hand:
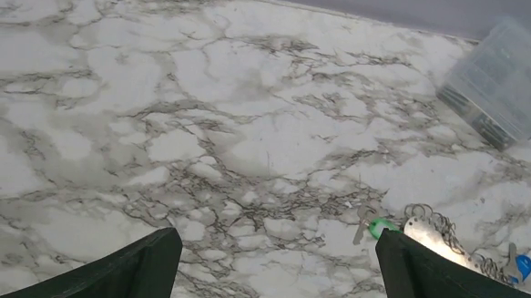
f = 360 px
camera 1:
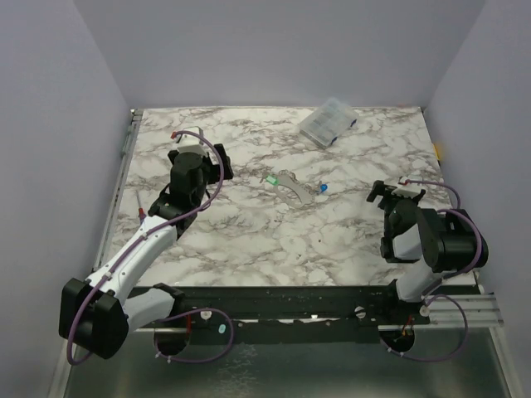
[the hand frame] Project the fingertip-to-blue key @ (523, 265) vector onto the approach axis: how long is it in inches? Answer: 5.0 in
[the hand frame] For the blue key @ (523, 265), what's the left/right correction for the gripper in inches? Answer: Right 11.1 in
